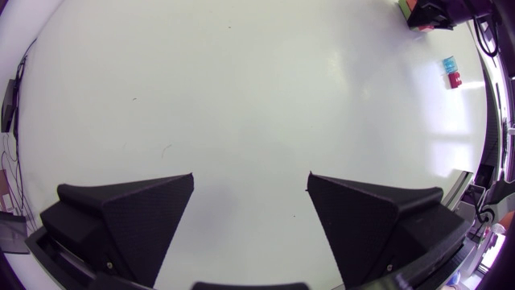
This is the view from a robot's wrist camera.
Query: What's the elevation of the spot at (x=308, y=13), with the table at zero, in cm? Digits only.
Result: 0.0
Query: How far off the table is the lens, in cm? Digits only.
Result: 19.3
